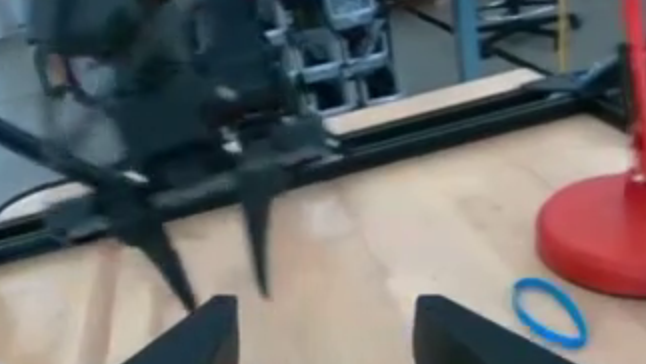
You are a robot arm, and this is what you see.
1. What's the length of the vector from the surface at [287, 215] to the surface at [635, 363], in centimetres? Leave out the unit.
35.1
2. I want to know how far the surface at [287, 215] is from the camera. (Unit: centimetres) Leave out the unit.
66.7
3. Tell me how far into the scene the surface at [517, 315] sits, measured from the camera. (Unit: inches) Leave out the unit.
18.6
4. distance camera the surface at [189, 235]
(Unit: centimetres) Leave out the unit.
66.5
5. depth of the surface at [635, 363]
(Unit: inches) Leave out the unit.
16.4
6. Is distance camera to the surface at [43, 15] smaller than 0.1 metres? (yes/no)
No.
